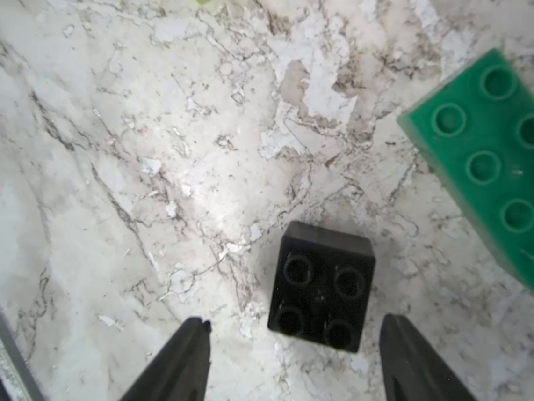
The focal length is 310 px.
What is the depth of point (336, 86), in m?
0.118
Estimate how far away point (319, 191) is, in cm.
12.1
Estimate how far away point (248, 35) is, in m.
0.122
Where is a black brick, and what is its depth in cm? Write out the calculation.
Location: (321, 283)
Edge pixels: (275, 277), (368, 295)
Size in the image = sqrt((368 - 275)^2 + (295 - 277)^2) = 95 px
True size: about 3.0 cm
Depth = focal length * true size / size in the image = 310 * 3.0 / 95 = 9.8 cm
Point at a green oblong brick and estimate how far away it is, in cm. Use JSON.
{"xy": [515, 171], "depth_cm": 9.4}
